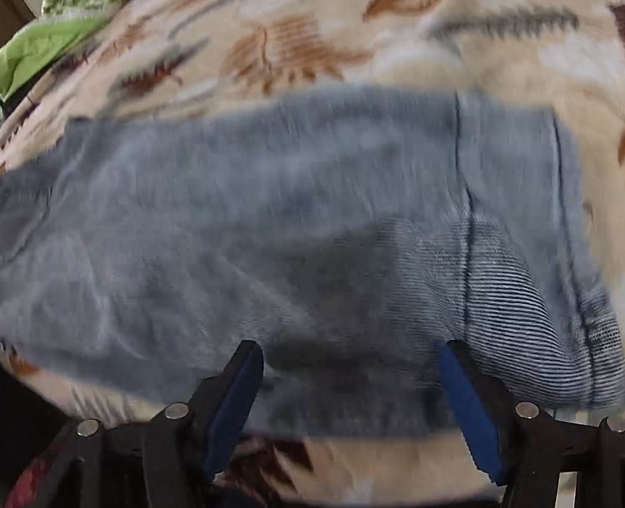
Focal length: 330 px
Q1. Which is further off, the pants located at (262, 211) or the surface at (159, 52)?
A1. surface at (159, 52)

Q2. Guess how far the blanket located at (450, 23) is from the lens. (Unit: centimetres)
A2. 19.4

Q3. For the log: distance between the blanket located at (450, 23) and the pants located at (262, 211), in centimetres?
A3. 20.6

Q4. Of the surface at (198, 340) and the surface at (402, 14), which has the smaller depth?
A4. surface at (198, 340)

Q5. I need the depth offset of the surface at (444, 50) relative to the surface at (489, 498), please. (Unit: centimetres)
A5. 6.2

